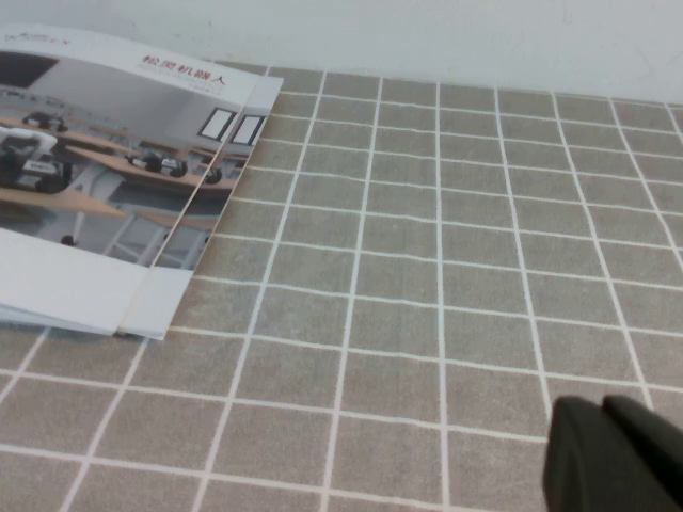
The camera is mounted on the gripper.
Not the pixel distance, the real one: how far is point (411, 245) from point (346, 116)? 16.3 centimetres
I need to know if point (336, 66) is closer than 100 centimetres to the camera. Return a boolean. true
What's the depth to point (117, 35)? 56.3 centimetres
